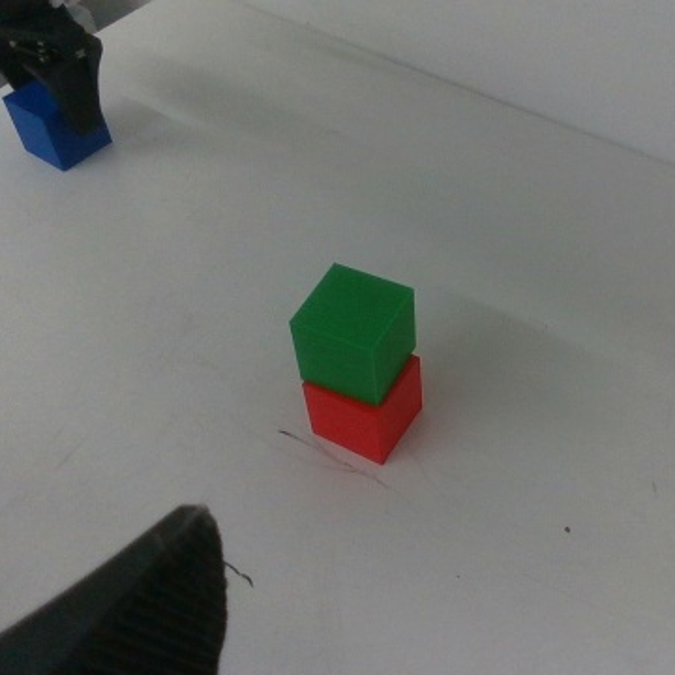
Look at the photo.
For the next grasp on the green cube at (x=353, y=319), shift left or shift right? left
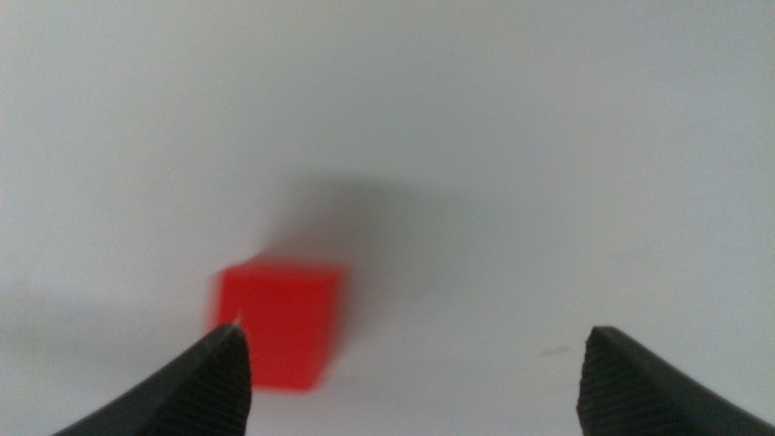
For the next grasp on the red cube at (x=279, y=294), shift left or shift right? left
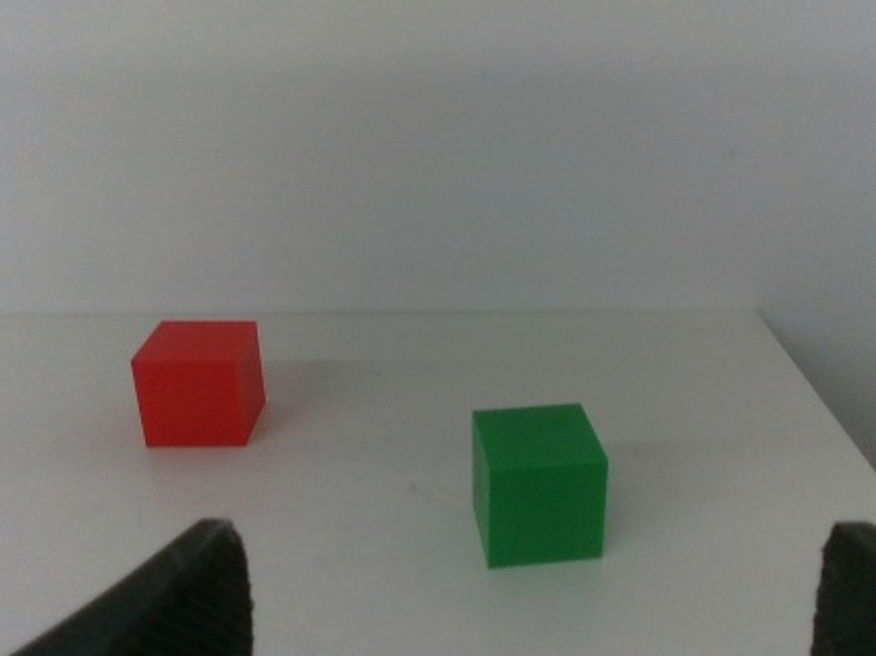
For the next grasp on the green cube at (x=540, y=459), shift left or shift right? right
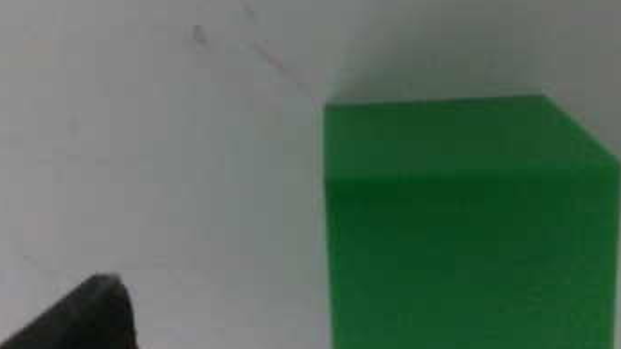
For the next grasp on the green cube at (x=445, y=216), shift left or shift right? right
